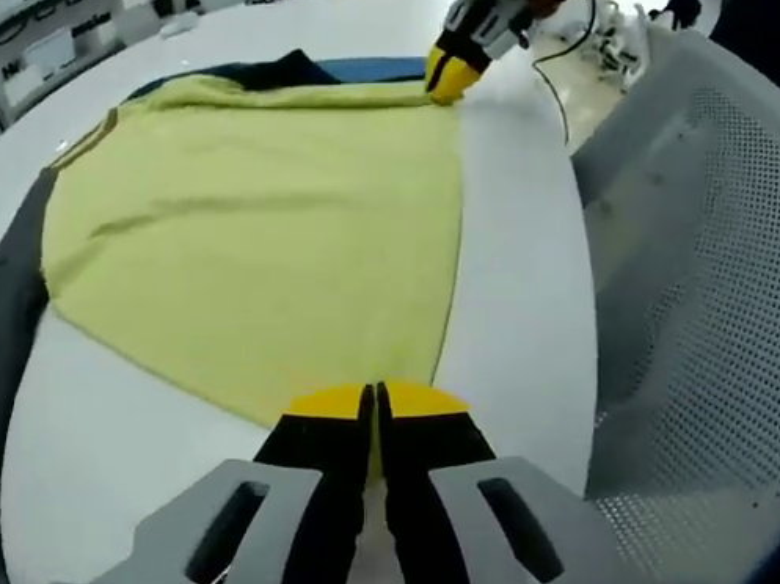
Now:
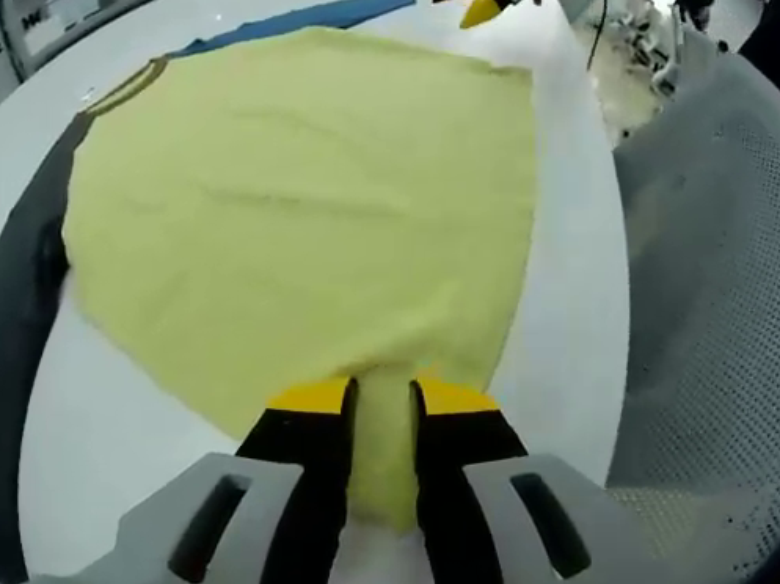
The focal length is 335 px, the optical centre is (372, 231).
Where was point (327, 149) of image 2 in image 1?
[274, 184]
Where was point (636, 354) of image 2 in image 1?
[611, 357]
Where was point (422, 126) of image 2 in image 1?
[369, 152]
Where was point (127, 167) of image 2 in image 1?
[95, 213]
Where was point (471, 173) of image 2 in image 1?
[417, 193]
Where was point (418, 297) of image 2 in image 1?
[360, 321]
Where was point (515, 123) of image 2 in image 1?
[466, 138]
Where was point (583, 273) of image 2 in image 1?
[541, 281]
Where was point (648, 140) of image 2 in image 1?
[606, 135]
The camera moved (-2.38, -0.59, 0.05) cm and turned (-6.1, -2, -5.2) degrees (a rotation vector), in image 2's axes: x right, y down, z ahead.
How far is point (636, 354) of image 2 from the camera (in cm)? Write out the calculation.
Same point in image 1: (611, 357)
Lens distortion: too large to triangulate
Estimated depth ≈ 13.1 cm
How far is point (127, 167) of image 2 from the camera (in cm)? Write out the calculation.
Same point in image 1: (95, 213)
Lens distortion: too large to triangulate
Estimated depth ≈ 19.3 cm
